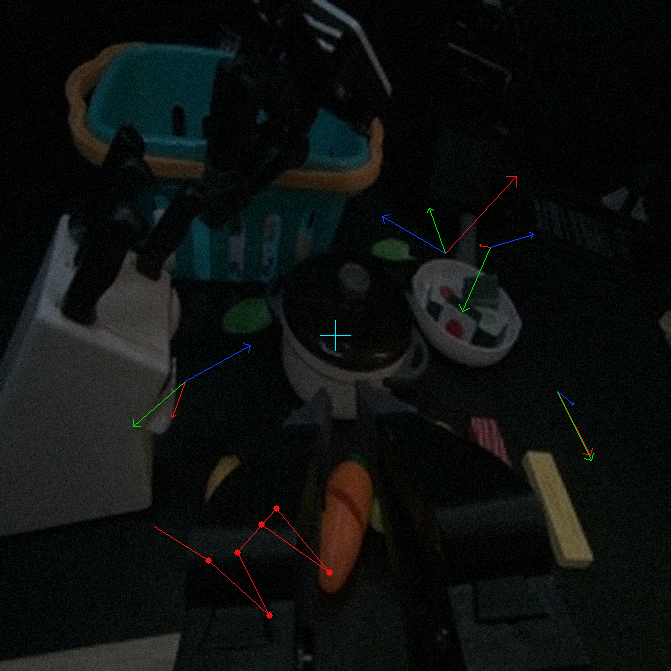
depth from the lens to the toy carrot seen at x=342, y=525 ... 278 mm
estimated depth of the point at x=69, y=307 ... 209 mm
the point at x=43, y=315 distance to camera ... 204 mm
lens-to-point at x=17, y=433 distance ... 230 mm
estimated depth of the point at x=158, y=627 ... 251 mm
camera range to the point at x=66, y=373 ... 219 mm
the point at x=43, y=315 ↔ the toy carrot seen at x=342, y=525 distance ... 197 mm
